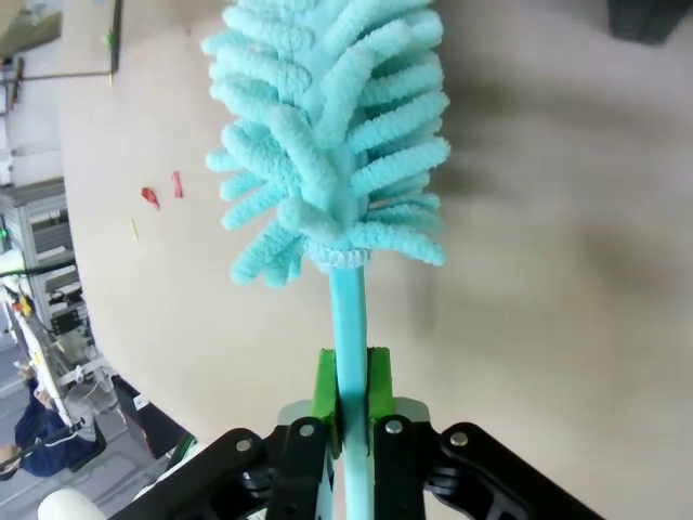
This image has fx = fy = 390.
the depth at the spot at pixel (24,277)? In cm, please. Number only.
131.7
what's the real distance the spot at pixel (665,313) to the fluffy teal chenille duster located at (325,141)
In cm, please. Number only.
17.1
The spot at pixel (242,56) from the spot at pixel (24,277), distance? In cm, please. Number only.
186.6
